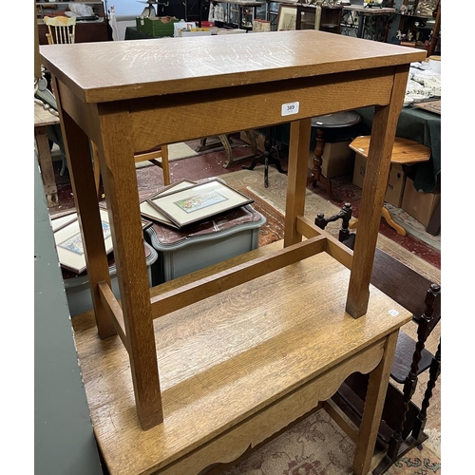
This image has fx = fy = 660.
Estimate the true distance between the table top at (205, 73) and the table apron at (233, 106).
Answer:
0.09 m
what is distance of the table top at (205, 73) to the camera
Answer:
1.25 m
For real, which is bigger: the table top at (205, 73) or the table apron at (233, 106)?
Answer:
the table top
